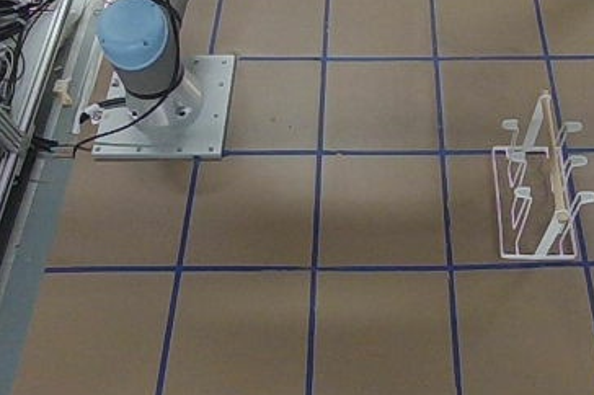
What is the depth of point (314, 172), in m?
1.16
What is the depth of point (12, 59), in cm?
213.1
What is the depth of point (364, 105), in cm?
124.0
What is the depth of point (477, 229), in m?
1.10
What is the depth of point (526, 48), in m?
1.31
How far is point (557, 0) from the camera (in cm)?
138.4
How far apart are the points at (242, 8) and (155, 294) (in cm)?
67.8
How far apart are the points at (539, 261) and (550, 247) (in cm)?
3.3
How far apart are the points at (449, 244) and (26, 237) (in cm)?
156.8
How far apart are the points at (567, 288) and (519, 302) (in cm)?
8.8
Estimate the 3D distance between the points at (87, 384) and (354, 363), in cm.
43.0
